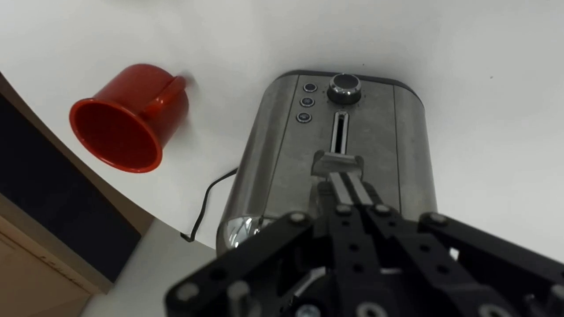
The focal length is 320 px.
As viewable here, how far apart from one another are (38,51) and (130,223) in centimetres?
72.4

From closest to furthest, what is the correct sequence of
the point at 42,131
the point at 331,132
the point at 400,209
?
the point at 400,209, the point at 331,132, the point at 42,131

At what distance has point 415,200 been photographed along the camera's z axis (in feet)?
0.68

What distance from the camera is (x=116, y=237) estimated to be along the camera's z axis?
3.089ft

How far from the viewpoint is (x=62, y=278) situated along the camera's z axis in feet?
2.80

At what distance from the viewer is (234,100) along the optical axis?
35.5 centimetres

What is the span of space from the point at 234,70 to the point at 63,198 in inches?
28.24

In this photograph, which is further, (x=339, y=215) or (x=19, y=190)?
(x=19, y=190)

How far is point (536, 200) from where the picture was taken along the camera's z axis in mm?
357

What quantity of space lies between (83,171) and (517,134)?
0.95 metres

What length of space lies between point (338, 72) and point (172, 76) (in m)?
0.18

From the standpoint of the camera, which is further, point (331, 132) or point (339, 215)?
point (331, 132)

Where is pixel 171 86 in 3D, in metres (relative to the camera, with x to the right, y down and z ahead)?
(-0.112, -0.074, 0.325)

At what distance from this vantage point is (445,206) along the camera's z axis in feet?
1.29

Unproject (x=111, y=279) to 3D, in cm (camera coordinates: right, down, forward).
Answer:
(-48.2, 33.7, 91.0)

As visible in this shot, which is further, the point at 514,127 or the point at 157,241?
the point at 157,241

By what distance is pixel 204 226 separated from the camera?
54.6 cm

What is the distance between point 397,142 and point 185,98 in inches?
9.33

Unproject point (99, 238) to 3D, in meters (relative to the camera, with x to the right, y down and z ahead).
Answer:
(-0.504, 0.218, 0.891)

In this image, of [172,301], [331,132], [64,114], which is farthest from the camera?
[64,114]

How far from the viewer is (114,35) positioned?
33.6cm

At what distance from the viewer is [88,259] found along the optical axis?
0.85 metres

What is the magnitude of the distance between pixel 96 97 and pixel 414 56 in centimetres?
28.7
